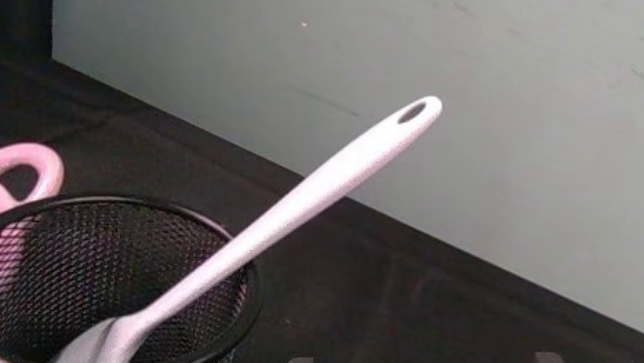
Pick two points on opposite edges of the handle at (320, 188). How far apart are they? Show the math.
Actual span ≈ 13.2 cm
Endpoints: (137, 326), (439, 100)
Apparent span = √((439 - 137)² + (326 - 100)²) = 377 px
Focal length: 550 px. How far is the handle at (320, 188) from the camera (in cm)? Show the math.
Distance = focal length · actual span / apparent span = 550 · 13.2 / 377 = 19.3 cm
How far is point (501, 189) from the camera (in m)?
0.737
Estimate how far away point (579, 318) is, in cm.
40.5
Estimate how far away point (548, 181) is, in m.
0.714
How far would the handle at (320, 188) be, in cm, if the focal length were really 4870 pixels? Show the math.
Distance = focal length · actual span / apparent span = 4870 · 13.2 / 377 = 170.5 cm
